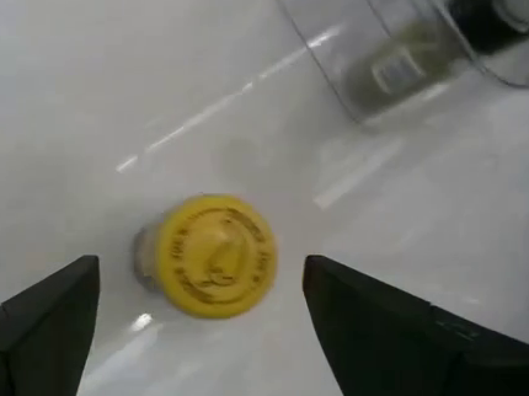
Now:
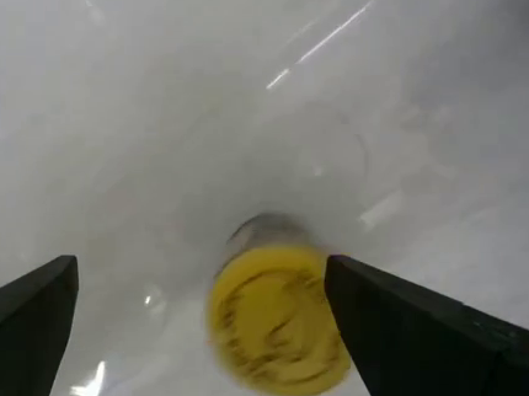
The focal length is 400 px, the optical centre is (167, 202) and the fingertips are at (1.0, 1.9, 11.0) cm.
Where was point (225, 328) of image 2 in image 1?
[174, 259]
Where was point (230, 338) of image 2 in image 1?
[177, 267]
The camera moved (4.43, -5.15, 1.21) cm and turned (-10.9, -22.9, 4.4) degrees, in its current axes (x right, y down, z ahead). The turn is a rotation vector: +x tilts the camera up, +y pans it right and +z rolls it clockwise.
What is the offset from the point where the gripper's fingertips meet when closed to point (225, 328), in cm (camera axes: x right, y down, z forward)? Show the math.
In image 1: (174, 259)
Lens distortion: small
Corrected for the turn = (174, 259) rotated by (10.9, 22.9, -4.4) degrees = (346, 176)
Disparity in y = 176 - 328 = -152 px
Pixels from centre = 176 - 202 = -26 px
Depth = (focal length * move down - pixels from centre * move ahead) / disparity = (400 * (-5.15) - (-26) * 1.21) / (-152) = (-2060 - (-31.46)) / (-152) = -2028.54 / (-152) = 13.3 cm
Right of the camera = (x - centre x) * depth / focal length = (225 - 167) * 13.3 / 400 = 1.9 cm
Down from the camera = (y - centre y) * depth / focal length = (328 - 202) * 13.3 / 400 = 4.2 cm
From the fingertips = (right, down, depth) - fingertips = (1.9, 4.2, 13.3) - (1.0, 1.9, 11.0) = (0.9, 2.3, 2.3) cm
Between the fingers? no
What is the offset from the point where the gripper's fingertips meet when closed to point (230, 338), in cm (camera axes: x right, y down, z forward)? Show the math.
In image 1: (177, 267)
Lens distortion: small
Corrected for the turn = (177, 267) rotated by (10.9, 22.9, -4.4) degrees = (349, 184)
Disparity in y = 184 - 338 = -154 px
Pixels from centre = 184 - 202 = -18 px
Depth = (focal length * move down - pixels from centre * move ahead) / disparity = (400 * (-5.15) - (-18) * 1.21) / (-154) = (-2060 - (-21.78)) / (-154) = -2038.22 / (-154) = 13.2 cm
Right of the camera = (x - centre x) * depth / focal length = (230 - 167) * 13.2 / 400 = 2.1 cm
Down from the camera = (y - centre y) * depth / focal length = (338 - 202) * 13.2 / 400 = 4.5 cm
From the fingertips = (right, down, depth) - fingertips = (2.1, 4.5, 13.2) - (1.0, 1.9, 11.0) = (1.1, 2.6, 2.2) cm
Between the fingers? no
